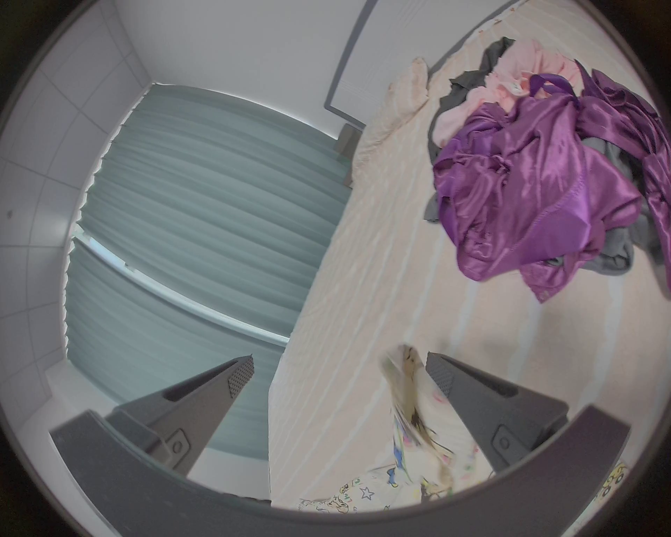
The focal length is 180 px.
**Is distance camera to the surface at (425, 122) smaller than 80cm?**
Yes.

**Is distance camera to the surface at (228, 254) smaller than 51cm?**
No.

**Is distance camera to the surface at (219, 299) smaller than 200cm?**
Yes.

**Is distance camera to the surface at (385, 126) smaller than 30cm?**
No.

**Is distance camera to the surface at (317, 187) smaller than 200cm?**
Yes.

